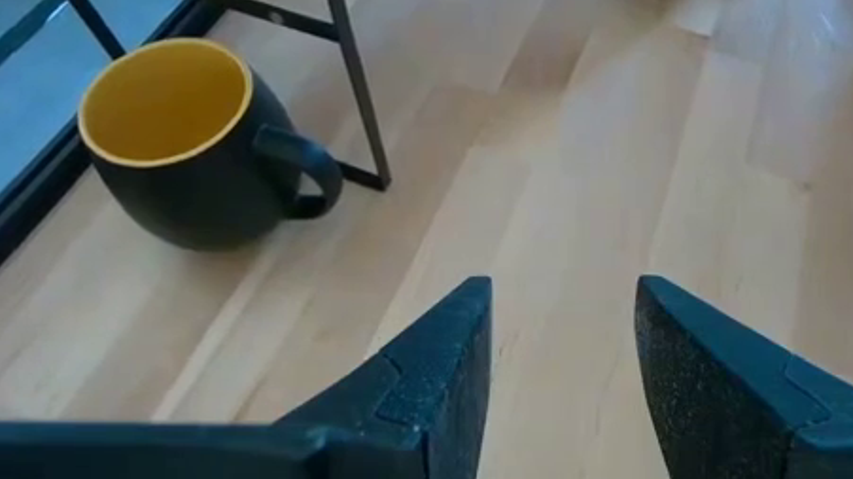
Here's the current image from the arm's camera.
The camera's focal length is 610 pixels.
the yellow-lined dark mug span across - 0.121 metres
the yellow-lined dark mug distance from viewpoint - 0.304 metres
